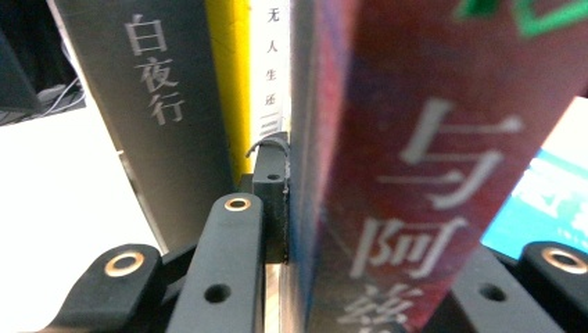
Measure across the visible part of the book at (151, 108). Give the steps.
Physical span: about 3.8 cm
Endpoints: (108, 127), (215, 81)
Span in pixels = sqrt((215 - 108)^2 + (127 - 81)^2) = 116 px
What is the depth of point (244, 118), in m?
0.119
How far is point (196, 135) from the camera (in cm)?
10.9
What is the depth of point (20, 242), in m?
0.181
